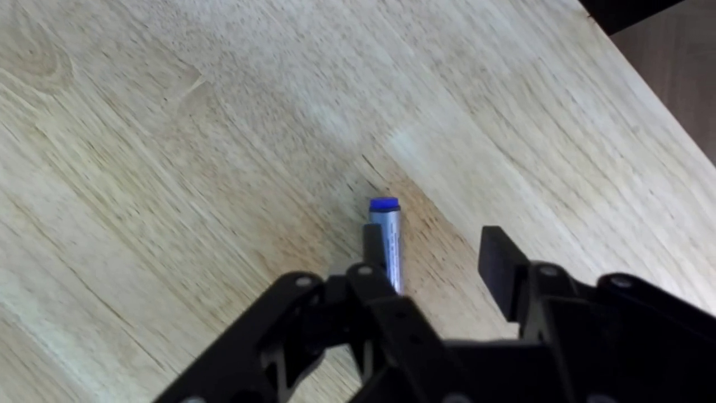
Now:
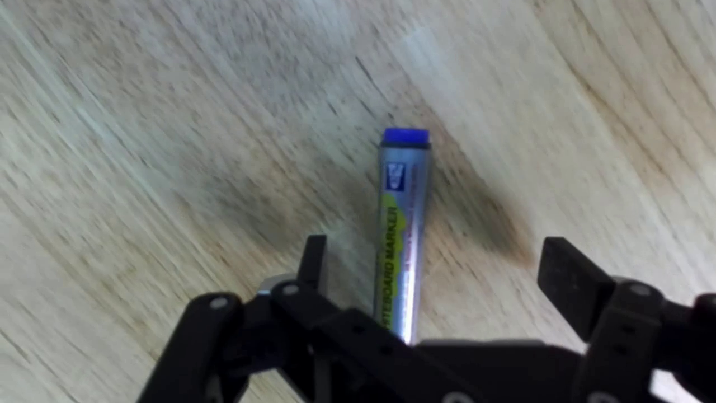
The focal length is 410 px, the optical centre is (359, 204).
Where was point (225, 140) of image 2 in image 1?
[284, 213]
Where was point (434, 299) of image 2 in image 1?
[429, 304]
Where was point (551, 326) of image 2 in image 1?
hidden
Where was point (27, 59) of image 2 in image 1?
[159, 175]
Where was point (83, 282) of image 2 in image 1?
[198, 313]
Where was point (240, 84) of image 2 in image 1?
[291, 178]
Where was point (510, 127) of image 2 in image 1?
[465, 188]
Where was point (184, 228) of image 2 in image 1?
[262, 272]
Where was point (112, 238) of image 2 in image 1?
[216, 282]
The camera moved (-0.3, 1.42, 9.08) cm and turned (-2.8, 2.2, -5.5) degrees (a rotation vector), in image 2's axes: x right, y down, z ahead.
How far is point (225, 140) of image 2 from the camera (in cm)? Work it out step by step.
Match in image 1: (284, 213)
Lens distortion: small
Without the rotation = (284, 213) rotated by (2.8, -2.2, 5.5) degrees = (268, 185)
Disparity in y = 185 − 140 = 45 px
Pixels from centre = 185 − 204 = -19 px
Depth = (focal length × move down − pixels from centre × move ahead) / disparity = (410 × 1.42 − (-19) × 9.08) / 45 = (582.2 − (-172.52)) / 45 = 754.72 / 45 = 16.8 cm
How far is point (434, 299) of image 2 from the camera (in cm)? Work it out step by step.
Match in image 1: (429, 304)
Lens distortion: small
Without the rotation = (429, 304) rotated by (2.8, -2.2, 5.5) degrees = (403, 288)
Disparity in x = 403 − 434 = -31 px
Pixels from centre = 403 − 359 = 44 px
Depth = (focal length × move right − pixels from centre × move ahead) / disparity = (410 × (-0.3) − 44 × 9.08) / (-31) = (-123 − 399.52) / (-31) = -522.52 / (-31) = 16.9 cm
